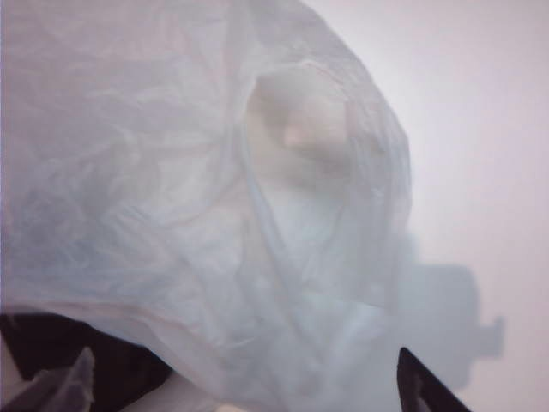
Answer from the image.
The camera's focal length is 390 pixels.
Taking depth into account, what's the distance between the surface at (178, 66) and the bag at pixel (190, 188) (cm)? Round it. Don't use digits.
seven centimetres
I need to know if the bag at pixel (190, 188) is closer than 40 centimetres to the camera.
yes
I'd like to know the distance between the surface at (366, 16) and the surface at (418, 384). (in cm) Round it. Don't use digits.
twenty-one centimetres
